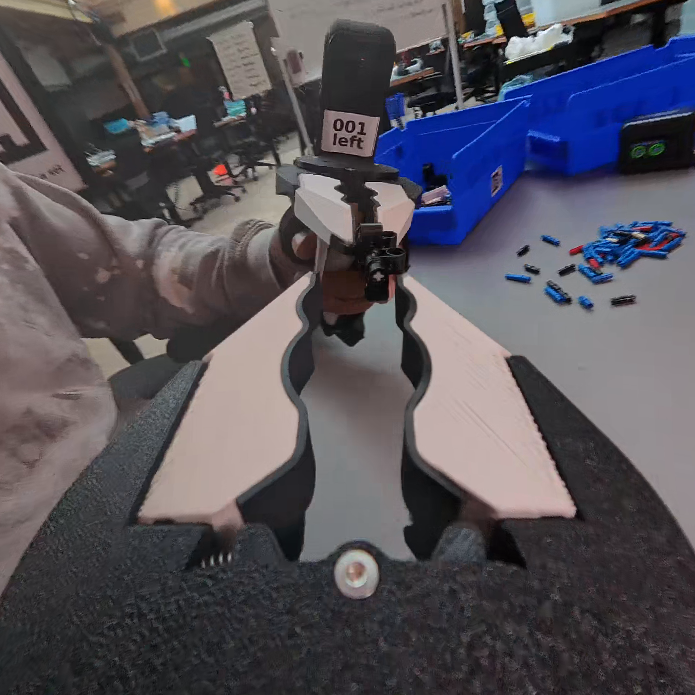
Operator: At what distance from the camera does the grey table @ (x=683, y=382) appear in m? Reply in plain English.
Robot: Somewhere near 0.230 meters.
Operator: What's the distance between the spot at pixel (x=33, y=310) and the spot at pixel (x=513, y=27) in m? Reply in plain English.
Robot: Approximately 3.606 meters.
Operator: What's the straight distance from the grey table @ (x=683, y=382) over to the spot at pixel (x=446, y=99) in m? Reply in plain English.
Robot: I'd say 4.299 meters.
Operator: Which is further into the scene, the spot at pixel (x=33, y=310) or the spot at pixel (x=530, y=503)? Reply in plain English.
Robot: That would be the spot at pixel (x=33, y=310).
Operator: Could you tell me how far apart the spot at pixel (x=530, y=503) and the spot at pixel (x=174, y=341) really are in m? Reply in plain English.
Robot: approx 0.455 meters
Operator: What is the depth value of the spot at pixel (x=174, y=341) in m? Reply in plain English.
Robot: Looks like 0.460 meters.
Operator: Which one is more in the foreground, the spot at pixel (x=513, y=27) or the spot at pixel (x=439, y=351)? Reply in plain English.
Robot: Looks like the spot at pixel (x=439, y=351).
